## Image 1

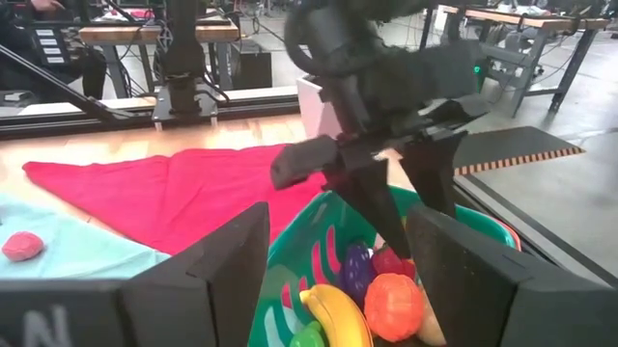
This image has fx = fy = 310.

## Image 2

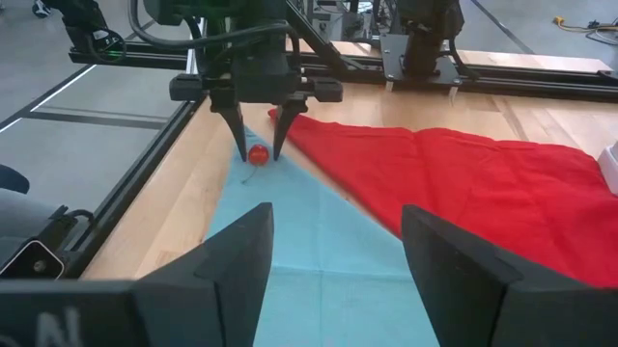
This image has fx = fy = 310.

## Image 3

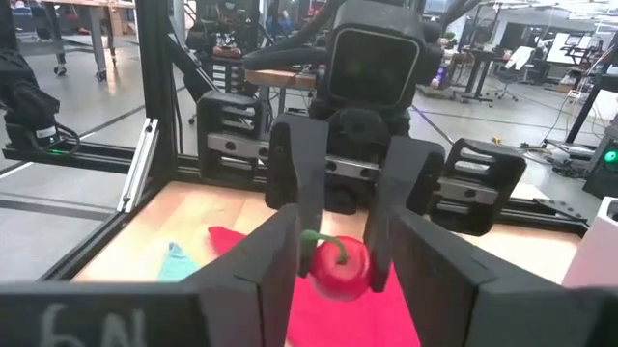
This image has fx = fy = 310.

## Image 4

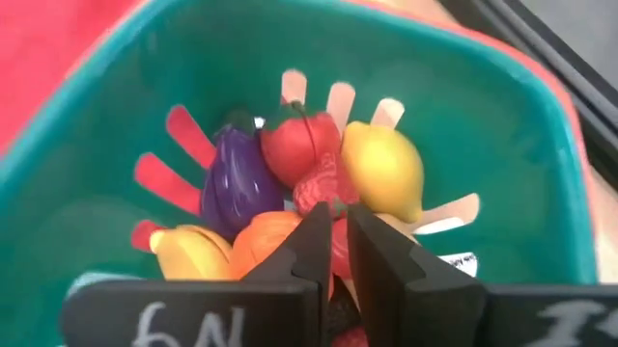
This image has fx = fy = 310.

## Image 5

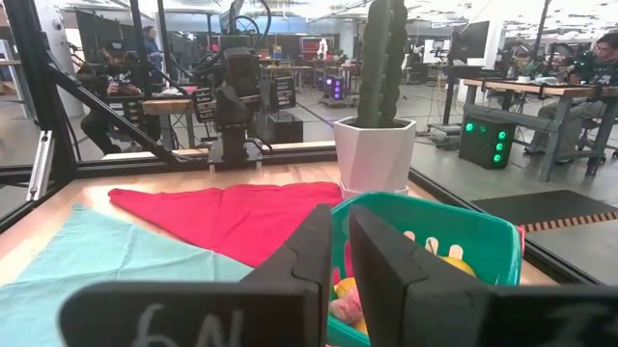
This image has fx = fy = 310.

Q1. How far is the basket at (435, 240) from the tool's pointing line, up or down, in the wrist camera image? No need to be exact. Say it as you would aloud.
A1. Down: one hundred forty-nine millimetres.

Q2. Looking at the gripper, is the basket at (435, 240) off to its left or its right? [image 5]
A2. Right.

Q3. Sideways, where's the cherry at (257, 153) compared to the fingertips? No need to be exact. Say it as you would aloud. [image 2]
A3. Left: seventy-one millimetres.

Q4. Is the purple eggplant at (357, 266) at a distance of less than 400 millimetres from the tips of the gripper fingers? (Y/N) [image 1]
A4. Y.

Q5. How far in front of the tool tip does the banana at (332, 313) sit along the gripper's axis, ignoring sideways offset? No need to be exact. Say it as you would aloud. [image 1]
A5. One hundred four millimetres.

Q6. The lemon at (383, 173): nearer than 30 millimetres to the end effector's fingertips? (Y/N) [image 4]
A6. N.

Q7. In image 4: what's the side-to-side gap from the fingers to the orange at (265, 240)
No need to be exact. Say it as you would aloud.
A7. Left: twenty-seven millimetres.

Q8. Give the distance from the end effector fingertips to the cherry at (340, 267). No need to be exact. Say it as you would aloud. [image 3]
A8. Twenty-five millimetres.

